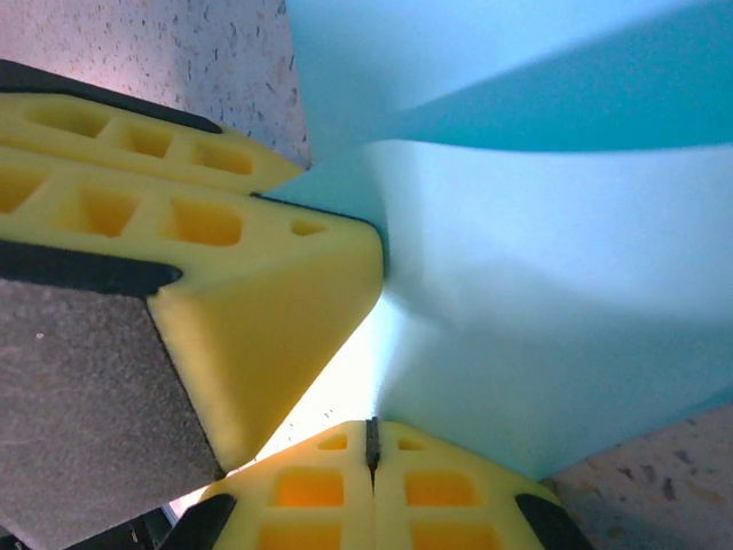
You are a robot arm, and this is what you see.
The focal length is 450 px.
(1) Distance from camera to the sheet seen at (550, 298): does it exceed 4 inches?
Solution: no
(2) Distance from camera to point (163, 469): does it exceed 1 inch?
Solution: yes
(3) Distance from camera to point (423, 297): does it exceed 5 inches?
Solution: no
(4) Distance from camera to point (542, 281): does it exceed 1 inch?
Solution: yes
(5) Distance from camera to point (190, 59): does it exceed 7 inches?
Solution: no
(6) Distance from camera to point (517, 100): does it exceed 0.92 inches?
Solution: yes
